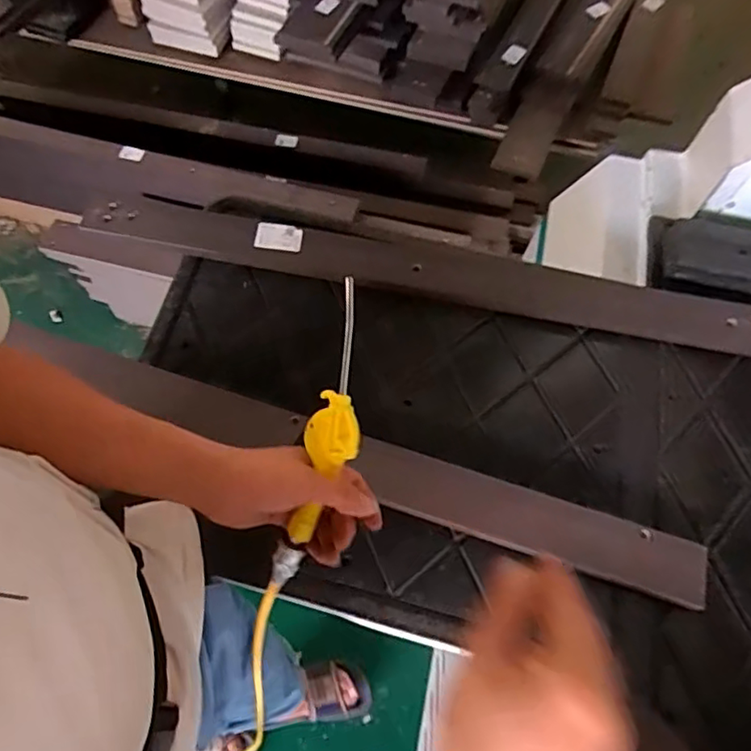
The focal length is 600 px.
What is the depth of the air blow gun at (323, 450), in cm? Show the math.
Opposite edges: (353, 279), (280, 586)
Physical size ≈ 26.6 cm
Size in pixels = sqrt((353 - 280)^2 + (586 - 279)^2) = 316 px
Distance from the camera = focal length * physical size / size in pixels = 600 * 26.6 / 316 = 50.5 cm
